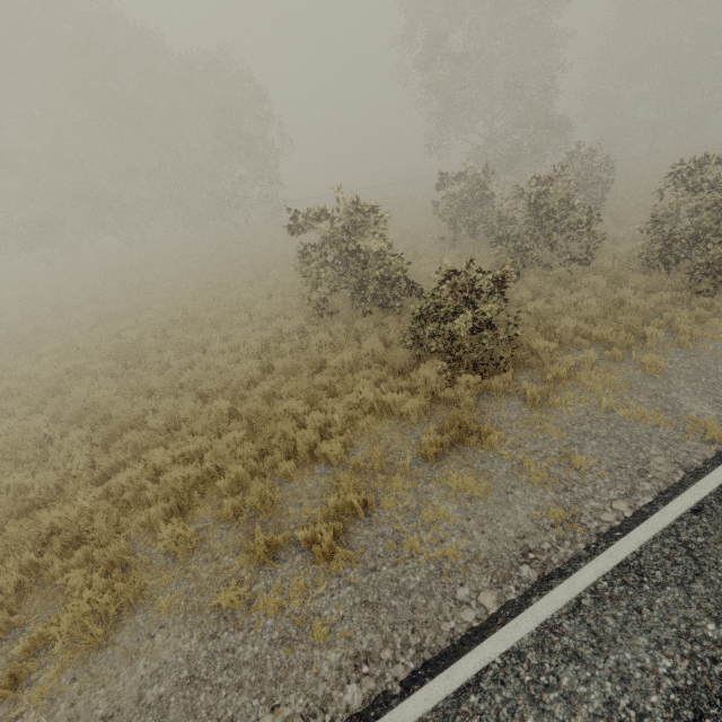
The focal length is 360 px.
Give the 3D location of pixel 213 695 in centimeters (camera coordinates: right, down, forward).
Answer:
(-152, 346, 374)

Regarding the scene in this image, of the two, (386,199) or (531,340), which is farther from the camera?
(386,199)

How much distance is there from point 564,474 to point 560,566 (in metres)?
1.57

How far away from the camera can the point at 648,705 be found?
10.2 feet

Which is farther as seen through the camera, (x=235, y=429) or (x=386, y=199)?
(x=386, y=199)

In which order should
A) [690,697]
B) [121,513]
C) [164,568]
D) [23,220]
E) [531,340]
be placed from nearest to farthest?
[690,697] < [164,568] < [121,513] < [531,340] < [23,220]

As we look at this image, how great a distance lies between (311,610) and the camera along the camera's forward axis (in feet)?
14.1

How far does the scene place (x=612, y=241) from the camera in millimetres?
14914

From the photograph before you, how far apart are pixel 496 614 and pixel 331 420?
169 inches

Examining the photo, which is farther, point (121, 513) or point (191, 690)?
point (121, 513)

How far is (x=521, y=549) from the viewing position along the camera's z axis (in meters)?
4.60

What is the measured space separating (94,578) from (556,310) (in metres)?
11.3

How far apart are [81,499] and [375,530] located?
4933 mm

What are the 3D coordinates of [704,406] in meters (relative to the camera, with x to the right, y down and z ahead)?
(6.03, 0.80, 6.34)

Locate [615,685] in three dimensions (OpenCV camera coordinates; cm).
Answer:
(229, 292, 325)

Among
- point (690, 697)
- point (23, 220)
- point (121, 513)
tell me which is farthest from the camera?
point (23, 220)

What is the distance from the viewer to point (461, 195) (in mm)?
16047

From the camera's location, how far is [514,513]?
5.05m

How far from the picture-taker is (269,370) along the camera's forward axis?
32.3 ft

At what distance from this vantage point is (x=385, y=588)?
4426 mm

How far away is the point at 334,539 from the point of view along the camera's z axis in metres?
5.08
